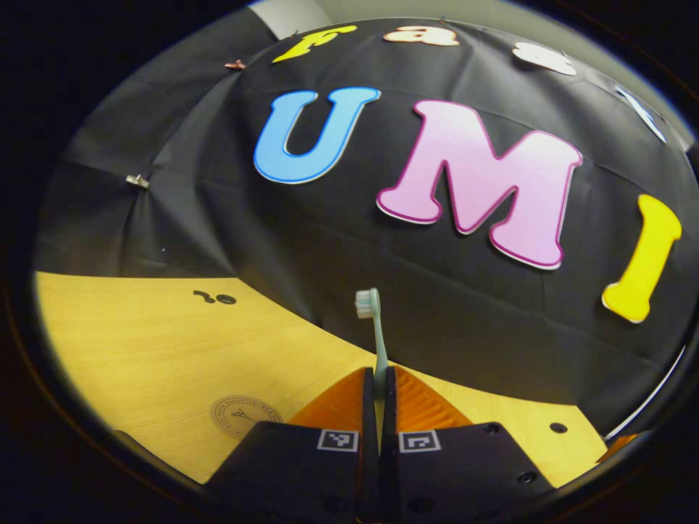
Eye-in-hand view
Estimate how far the black cloth wall @ (470, 306) lies from the round coaster @ (241, 415) in the physical scene.
A. 0.115 m B. 0.436 m C. 0.847 m D. 0.224 m
B
Distance to pixel (553, 152) exceeds distance to the round coaster @ (241, 415) by how much?
A. 0.080 m B. 0.056 m C. 0.027 m D. 0.039 m
B
How far would I have to move to get from pixel (553, 152) to pixel (392, 209) in a straight line?
A. 0.571 m B. 0.371 m
B
Tell me the distance between the camera and the black cloth wall @ (470, 306).
A. 0.391 m B. 0.272 m
A
If I'm looking through this camera, how far away is pixel (356, 266)?
A. 0.492 m B. 0.849 m C. 1.464 m
A
Compare pixel (530, 343) with pixel (378, 112): which one is closer to the camera?
A. pixel (530, 343) B. pixel (378, 112)
A
how far apart pixel (530, 343) and pixel (268, 183)
A. 0.738 m B. 0.465 m
A
